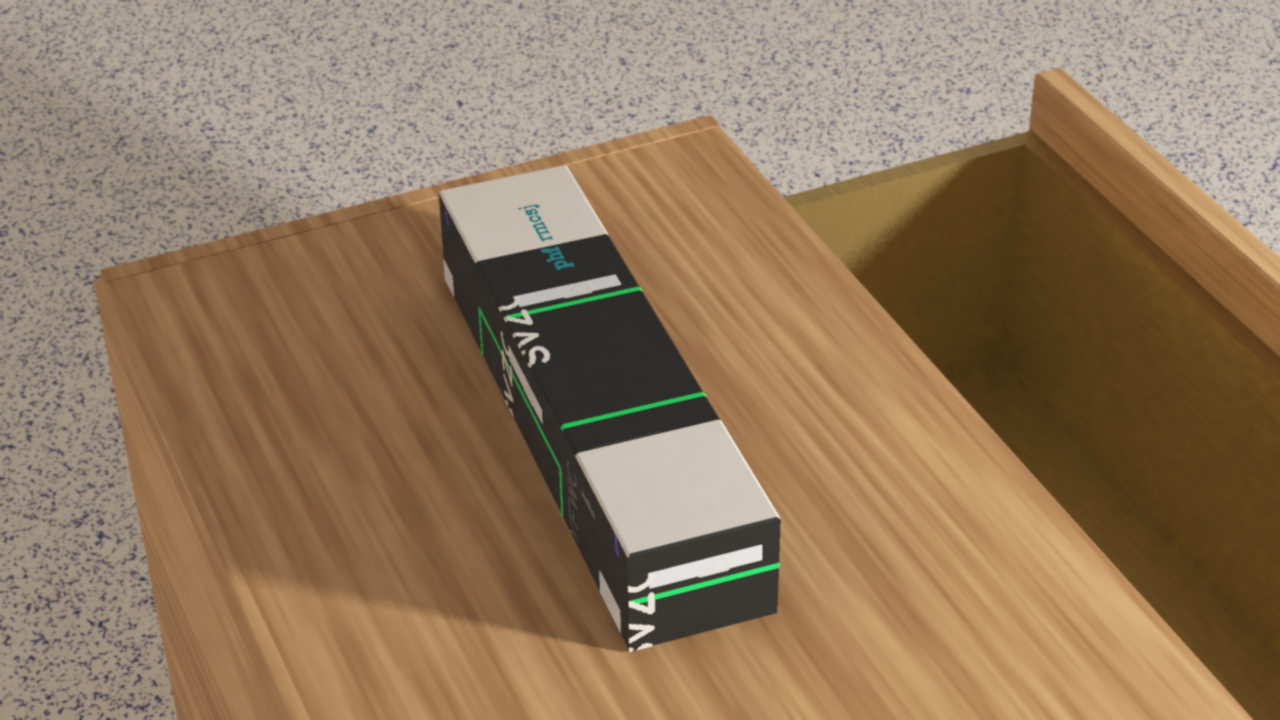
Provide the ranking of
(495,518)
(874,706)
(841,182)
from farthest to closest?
(841,182)
(495,518)
(874,706)

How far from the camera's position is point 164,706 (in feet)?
3.470

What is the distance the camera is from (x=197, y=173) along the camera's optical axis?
1.403 meters

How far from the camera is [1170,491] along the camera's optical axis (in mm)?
898

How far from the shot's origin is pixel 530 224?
760 mm

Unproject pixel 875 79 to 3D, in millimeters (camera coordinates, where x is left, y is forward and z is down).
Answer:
(-150, 1481, -179)

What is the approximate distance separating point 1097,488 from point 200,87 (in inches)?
29.69

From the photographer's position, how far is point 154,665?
1.078 metres

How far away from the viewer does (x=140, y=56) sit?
1512mm

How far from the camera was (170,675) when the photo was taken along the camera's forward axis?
36.14 inches

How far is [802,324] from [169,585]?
0.817ft

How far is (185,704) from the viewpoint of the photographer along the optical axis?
0.895 m

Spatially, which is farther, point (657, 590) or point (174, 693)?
point (174, 693)

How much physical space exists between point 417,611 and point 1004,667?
0.168m

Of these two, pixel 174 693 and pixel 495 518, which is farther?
pixel 174 693

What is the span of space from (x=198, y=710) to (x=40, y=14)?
32.38 inches

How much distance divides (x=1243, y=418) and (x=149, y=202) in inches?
29.59

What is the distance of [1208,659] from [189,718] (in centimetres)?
38.5

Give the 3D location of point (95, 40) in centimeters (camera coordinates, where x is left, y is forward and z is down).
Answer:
(35.8, 152.9, -21.0)

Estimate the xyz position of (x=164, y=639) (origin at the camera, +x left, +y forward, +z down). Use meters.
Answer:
(0.185, 0.902, 0.108)

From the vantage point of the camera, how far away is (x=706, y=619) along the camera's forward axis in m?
0.661

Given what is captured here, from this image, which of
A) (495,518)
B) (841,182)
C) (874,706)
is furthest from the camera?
(841,182)
